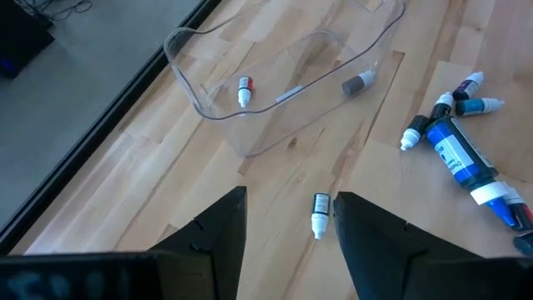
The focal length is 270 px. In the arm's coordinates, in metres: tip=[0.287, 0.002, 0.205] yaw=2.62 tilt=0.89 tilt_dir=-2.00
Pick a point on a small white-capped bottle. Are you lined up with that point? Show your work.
Small white-capped bottle: pixel (321, 199)
Going straight down, the gripper lands at: (302, 269)
Offset right in the image ≈ 0.025 m
Offset up in the image ≈ 0.069 m
Image right, in the arm's axes = (cos(yaw), sin(yaw)) = (cos(2.62), sin(2.62)) = (-0.867, 0.498)
Image up, in the arm's axes = (-sin(yaw), cos(yaw)) = (-0.498, -0.867)
Move = offset right × image right + offset up × image up = 0.025 × (-0.867, 0.498) + 0.069 × (-0.498, -0.867) = (-0.056, -0.047) m
Goal = tip + move = (0.287, 0.002) + (-0.056, -0.047) = (0.231, -0.045) m
Distance to move = √((-0.056)² + (-0.047)²) = 0.073 m
Lined up (within 0.02 m)? 0.073 ≥ 0.02, so no
